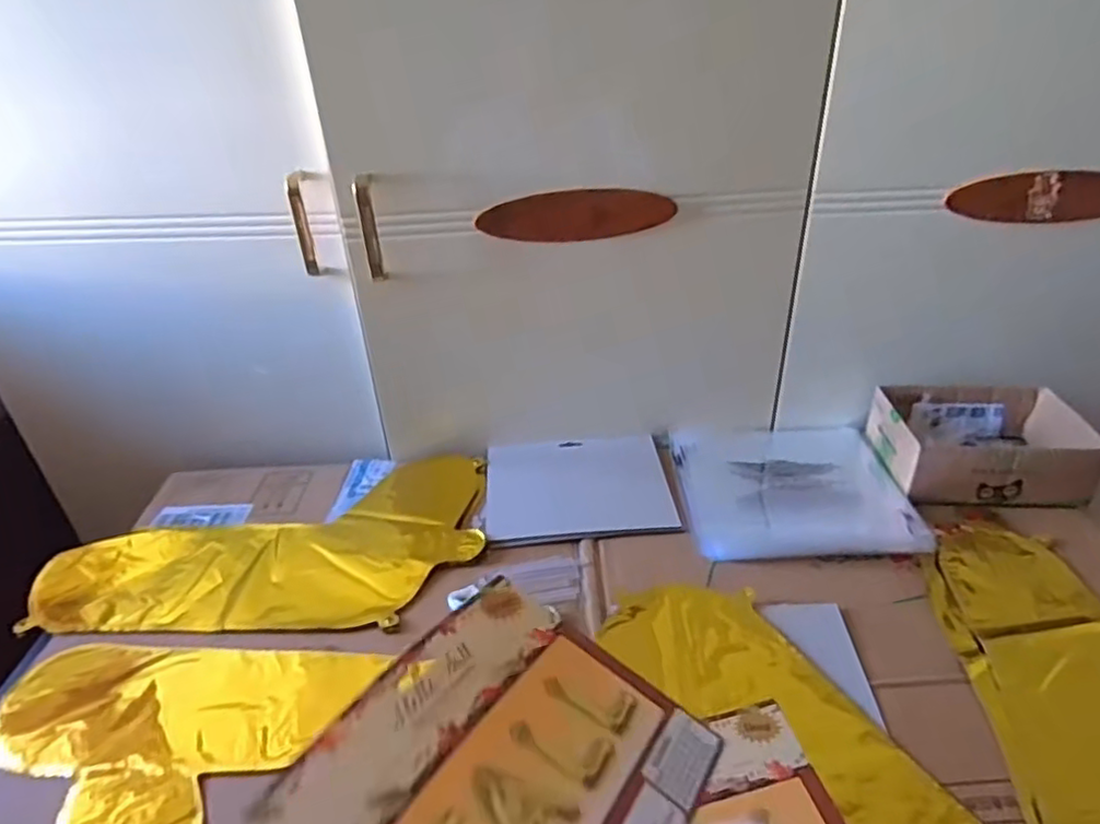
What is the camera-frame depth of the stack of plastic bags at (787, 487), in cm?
73.0
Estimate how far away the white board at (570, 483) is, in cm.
73.8
